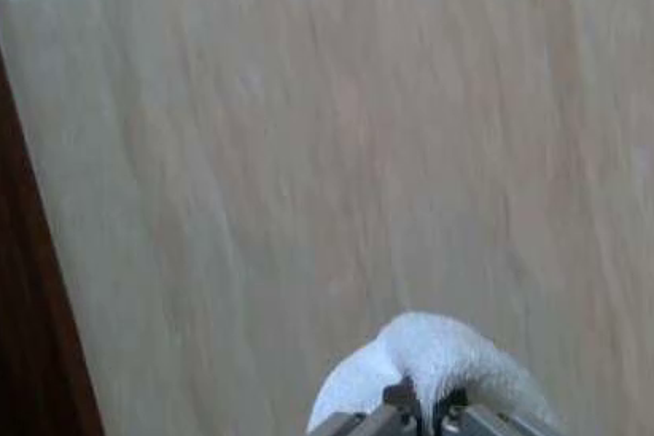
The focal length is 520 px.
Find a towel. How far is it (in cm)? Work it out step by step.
Pixel: (435, 349)
Opposite edges: (432, 314), (432, 423)
Span in the image = 423 - 314 = 109 px
Real span: about 4.0 cm
Depth = focal length * real span / span in the image = 520 * 4.0 / 109 = 19.1 cm
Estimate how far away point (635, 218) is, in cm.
37.0
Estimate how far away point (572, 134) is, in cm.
36.8
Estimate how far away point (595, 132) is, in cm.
36.7
